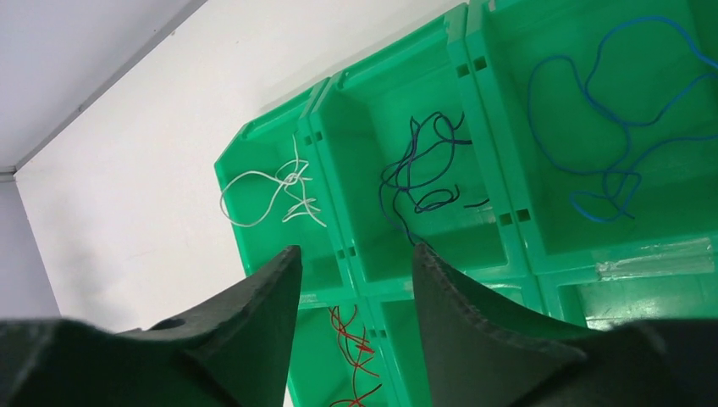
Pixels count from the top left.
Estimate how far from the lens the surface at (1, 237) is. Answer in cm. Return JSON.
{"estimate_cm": 83.4}
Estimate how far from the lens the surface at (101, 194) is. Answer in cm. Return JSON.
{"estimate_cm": 63.4}
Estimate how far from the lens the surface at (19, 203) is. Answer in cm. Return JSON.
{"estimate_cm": 87.1}
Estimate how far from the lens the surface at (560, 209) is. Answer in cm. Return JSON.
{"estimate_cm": 25.4}
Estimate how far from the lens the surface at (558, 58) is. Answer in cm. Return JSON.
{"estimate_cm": 24.6}
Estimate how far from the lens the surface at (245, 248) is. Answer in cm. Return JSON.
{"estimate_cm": 33.6}
